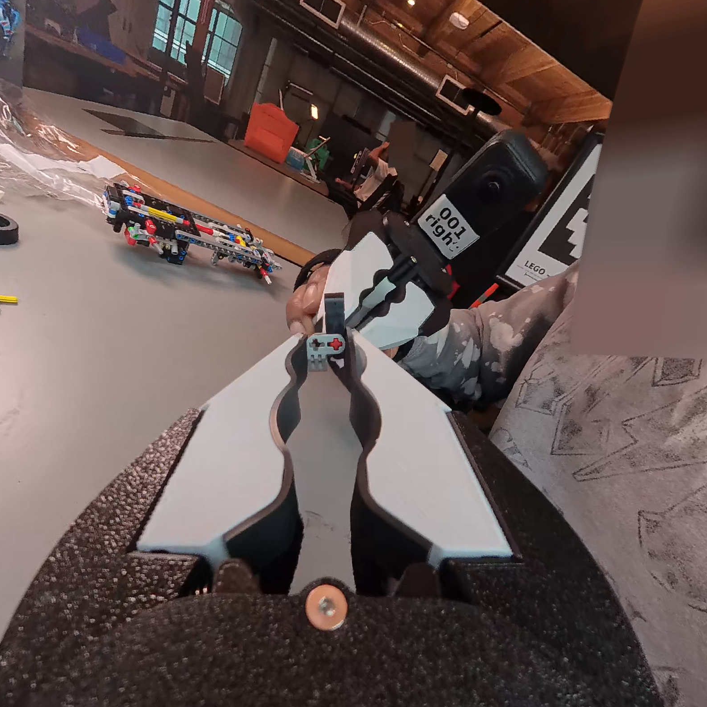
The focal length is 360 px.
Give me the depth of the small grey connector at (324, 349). About 14.3 cm
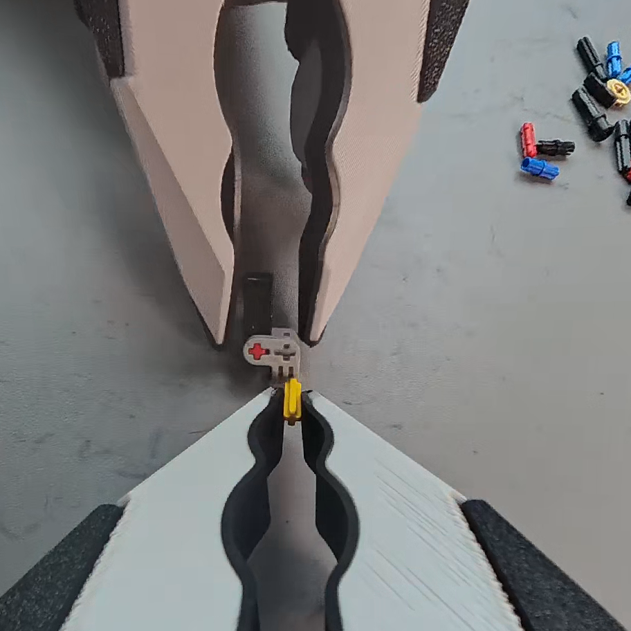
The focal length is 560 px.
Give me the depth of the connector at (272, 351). About 15.6 cm
